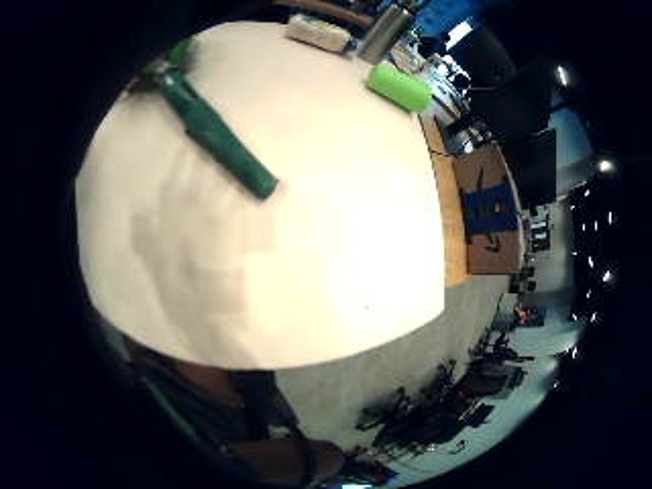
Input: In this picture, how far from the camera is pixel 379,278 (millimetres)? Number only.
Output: 195
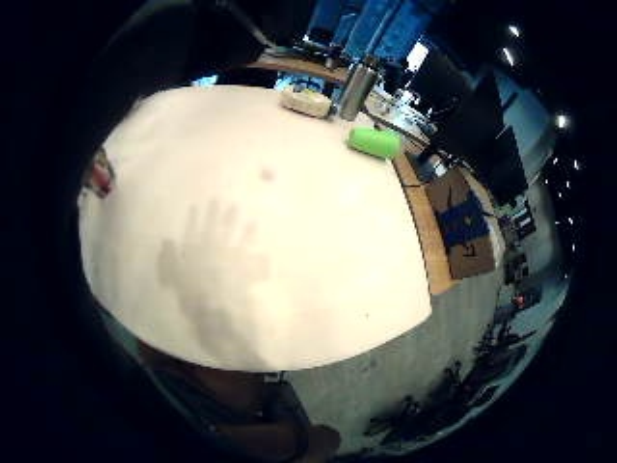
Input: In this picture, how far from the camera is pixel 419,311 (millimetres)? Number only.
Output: 245
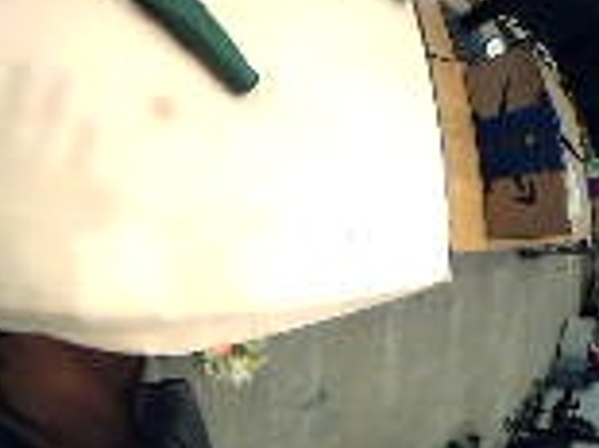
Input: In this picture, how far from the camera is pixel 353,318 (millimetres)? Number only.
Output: 1227
